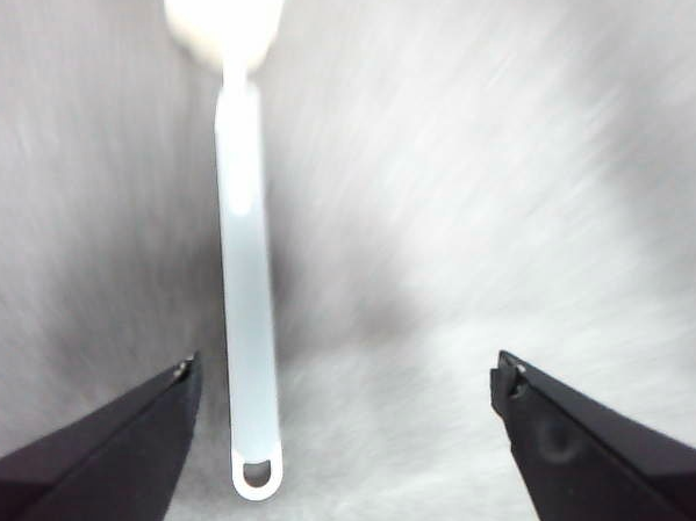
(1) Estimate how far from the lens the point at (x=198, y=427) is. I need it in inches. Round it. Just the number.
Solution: 8
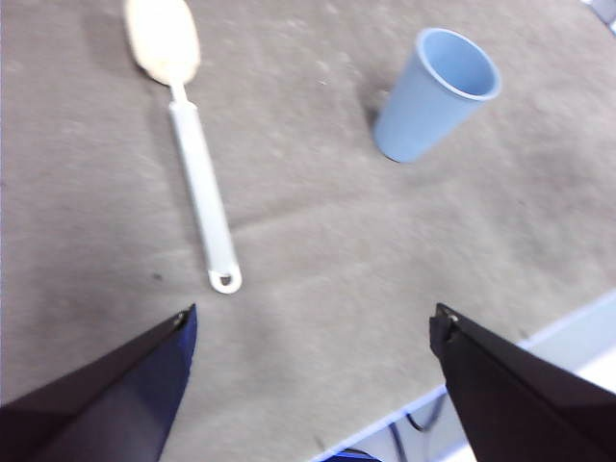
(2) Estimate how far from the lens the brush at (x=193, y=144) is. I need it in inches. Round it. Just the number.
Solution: 14
